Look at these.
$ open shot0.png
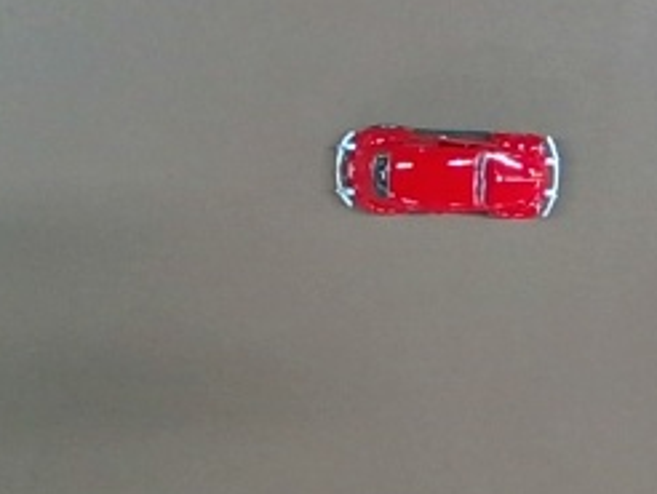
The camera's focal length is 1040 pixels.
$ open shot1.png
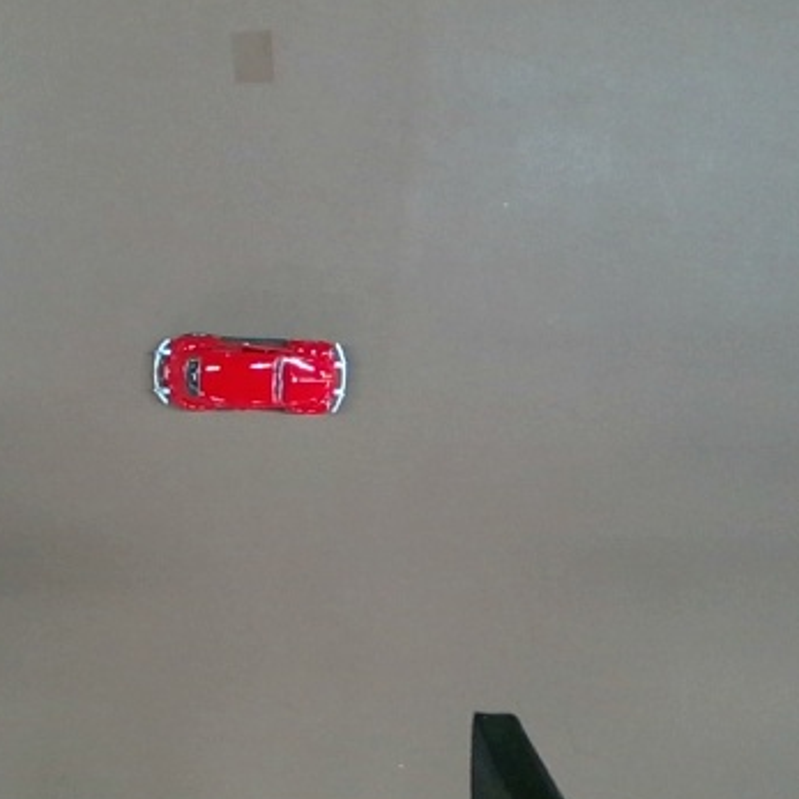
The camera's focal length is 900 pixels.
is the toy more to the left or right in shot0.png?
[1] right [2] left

[1] right

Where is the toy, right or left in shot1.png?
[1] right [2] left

[2] left

